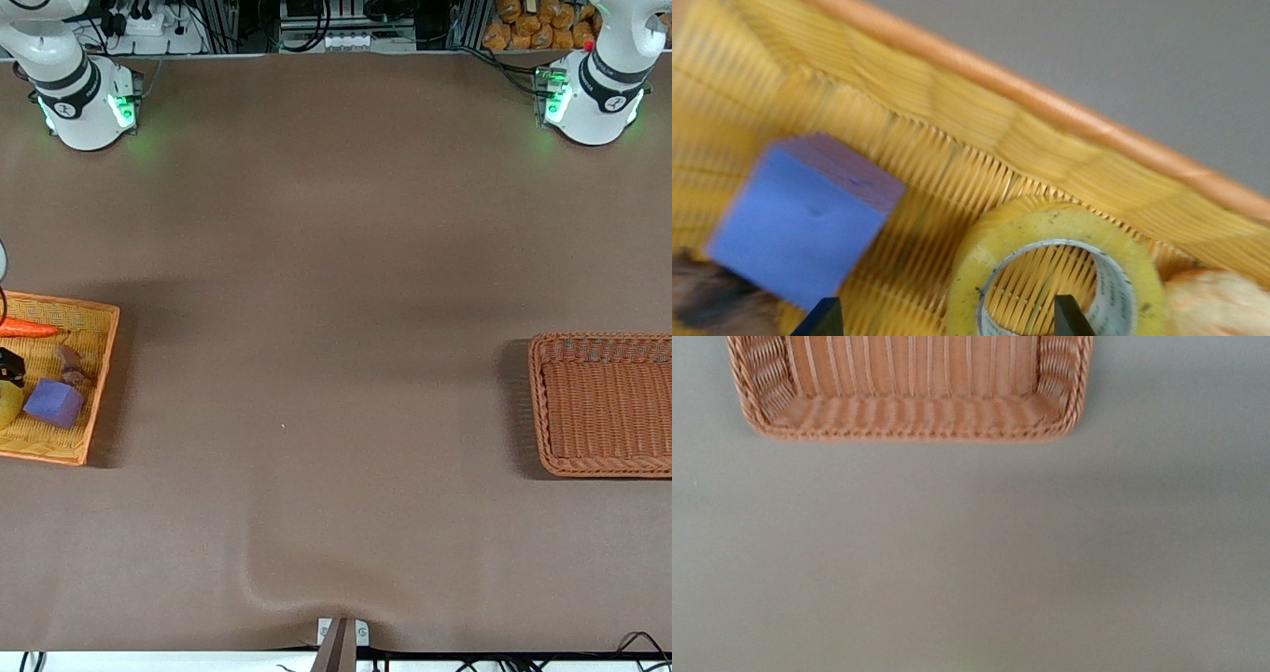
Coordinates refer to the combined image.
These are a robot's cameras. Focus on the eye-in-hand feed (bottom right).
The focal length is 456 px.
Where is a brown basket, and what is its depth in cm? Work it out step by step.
Position in the image: (748, 379)
Edges: (729, 349), (1092, 349)
Size in pixels = 1092 - 729 = 363 px
True size ≈ 34.5 cm
Depth = focal length · true size / size in pixels = 456 · 34.5 / 363 = 43.3 cm
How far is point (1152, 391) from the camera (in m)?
0.51
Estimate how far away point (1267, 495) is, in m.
0.56
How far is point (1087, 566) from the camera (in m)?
0.60
